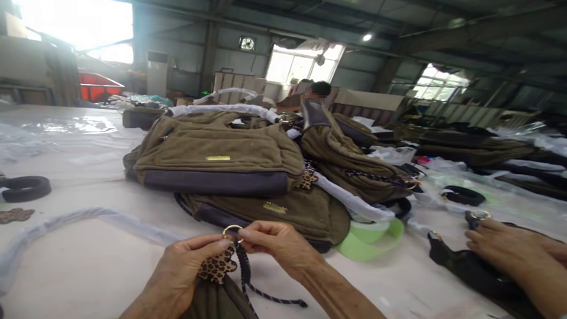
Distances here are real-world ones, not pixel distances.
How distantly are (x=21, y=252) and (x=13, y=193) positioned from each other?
216 millimetres

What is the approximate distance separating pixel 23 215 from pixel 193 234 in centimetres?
33.2

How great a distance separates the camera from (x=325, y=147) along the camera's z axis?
1.627ft

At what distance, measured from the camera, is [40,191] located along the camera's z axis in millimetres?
376

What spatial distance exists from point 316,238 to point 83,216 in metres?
0.44

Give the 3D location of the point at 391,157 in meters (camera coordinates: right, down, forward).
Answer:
(0.455, -0.007, 1.197)

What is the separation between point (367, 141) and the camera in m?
1.42

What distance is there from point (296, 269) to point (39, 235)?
16.20 inches

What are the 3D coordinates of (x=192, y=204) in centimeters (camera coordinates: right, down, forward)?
(-16.0, 10.6, 37.6)

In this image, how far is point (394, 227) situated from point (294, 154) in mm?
324

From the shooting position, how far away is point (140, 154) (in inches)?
16.47

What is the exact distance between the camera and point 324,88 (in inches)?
90.82

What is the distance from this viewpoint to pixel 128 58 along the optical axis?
19.270 feet

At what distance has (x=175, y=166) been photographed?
386mm

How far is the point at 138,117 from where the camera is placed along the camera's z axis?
96.2 cm

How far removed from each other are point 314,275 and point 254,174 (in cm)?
20.4

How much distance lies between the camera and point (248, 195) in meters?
0.41

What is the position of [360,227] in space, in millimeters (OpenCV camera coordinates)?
(144, 180, 509)
